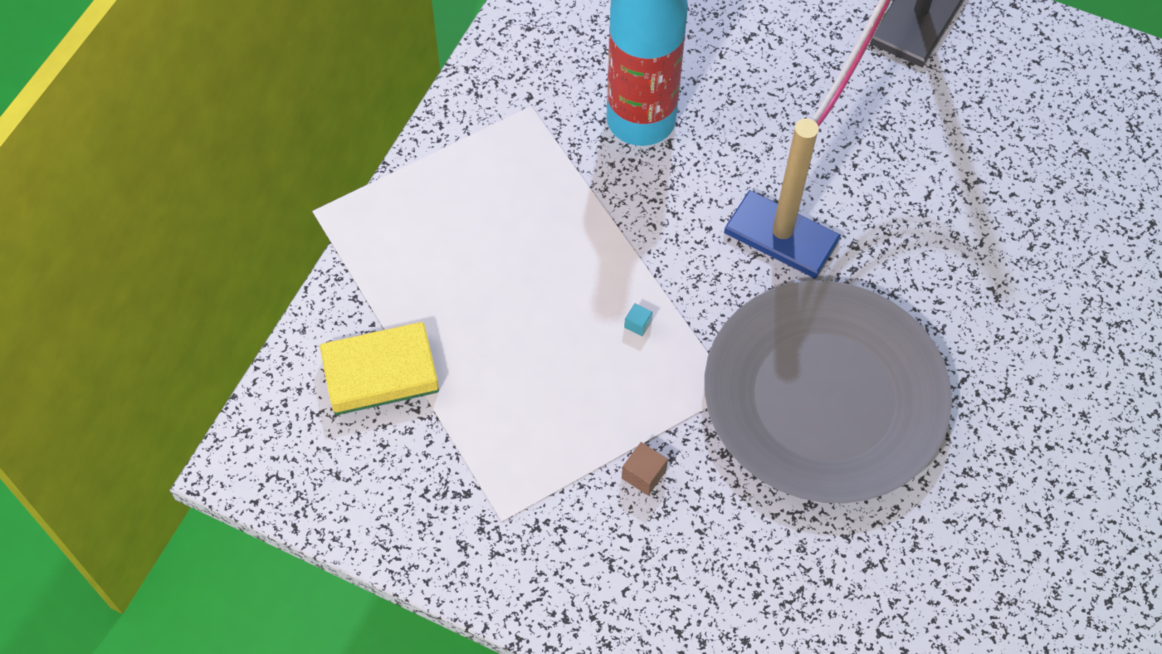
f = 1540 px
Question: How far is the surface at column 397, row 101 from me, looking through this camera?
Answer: Approximately 234 centimetres.

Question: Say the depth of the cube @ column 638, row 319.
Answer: The depth is 152 centimetres.

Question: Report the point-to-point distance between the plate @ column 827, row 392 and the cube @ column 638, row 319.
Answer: About 20 centimetres apart.

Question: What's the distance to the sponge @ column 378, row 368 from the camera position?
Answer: 149 centimetres from the camera.

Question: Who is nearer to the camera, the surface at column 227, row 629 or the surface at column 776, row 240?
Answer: Going with the surface at column 776, row 240.

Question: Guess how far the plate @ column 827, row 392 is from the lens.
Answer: It's about 150 centimetres away.

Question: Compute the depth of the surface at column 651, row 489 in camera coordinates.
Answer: I'd say 145 centimetres.

